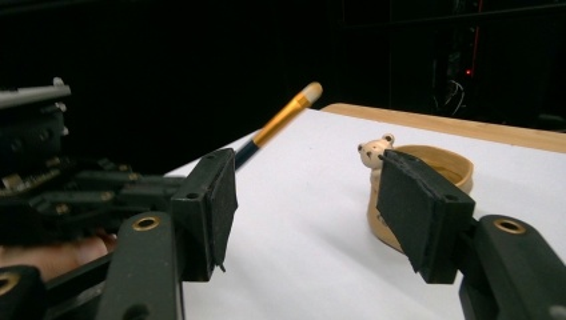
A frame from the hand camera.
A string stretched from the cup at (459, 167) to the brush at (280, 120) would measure 7.0 inches.
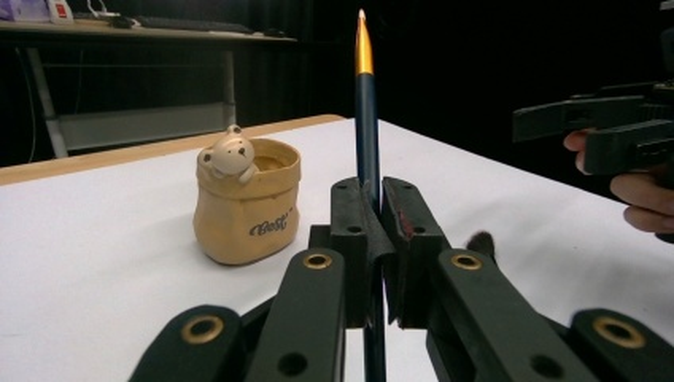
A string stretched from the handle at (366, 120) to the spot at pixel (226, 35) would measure 56.4 inches.
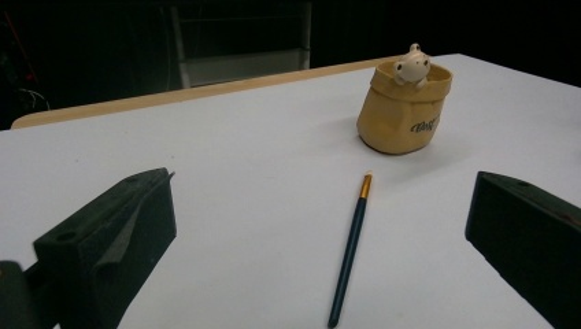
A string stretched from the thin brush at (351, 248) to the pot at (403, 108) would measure 5.9 inches.
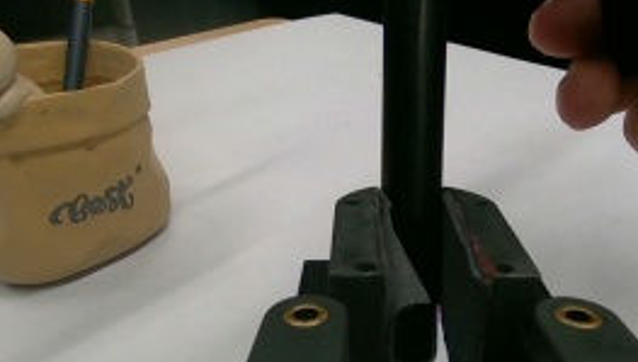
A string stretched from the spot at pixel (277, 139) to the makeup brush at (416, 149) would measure 10.1 inches.
